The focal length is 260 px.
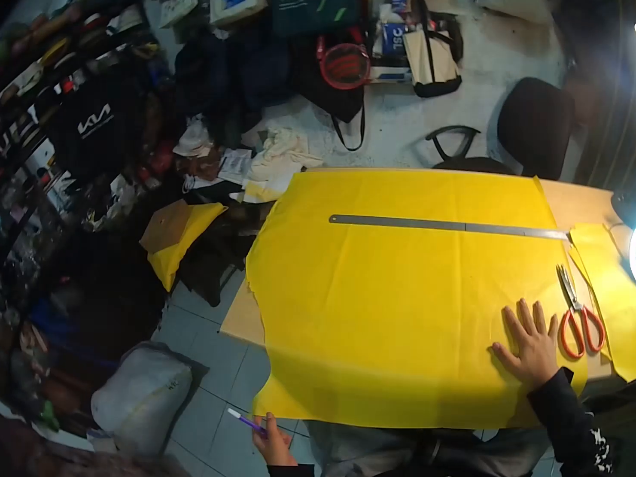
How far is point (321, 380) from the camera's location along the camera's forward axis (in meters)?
0.42

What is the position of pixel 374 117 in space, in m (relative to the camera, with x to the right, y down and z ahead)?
(0.287, -0.648, 1.278)

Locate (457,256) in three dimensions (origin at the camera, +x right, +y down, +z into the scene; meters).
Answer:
(0.286, 0.038, 0.488)

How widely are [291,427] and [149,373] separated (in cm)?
74.3

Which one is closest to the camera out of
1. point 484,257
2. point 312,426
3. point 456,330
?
point 456,330

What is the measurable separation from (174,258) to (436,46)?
1.59 meters

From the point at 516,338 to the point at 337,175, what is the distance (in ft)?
2.16

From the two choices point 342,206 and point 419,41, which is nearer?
point 342,206

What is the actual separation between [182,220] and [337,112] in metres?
1.01

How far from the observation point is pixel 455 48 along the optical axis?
81.5cm

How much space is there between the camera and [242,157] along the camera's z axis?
1.58m

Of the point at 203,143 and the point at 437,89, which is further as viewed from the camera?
the point at 203,143

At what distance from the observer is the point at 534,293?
1.223 ft

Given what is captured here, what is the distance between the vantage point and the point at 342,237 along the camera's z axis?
609 millimetres

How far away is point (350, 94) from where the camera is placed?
110.1 cm

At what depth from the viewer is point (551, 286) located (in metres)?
0.36

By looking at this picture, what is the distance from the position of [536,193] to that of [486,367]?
0.49 metres

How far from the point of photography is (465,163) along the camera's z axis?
1.21 m

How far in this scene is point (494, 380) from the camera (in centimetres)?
30.8

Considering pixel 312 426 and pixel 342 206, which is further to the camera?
pixel 342 206

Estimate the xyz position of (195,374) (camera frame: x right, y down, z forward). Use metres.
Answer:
(-0.674, 0.718, 1.173)

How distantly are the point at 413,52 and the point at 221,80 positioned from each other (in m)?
1.04

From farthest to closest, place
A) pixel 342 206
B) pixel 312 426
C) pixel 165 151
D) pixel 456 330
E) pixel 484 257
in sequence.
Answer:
pixel 165 151
pixel 342 206
pixel 312 426
pixel 484 257
pixel 456 330
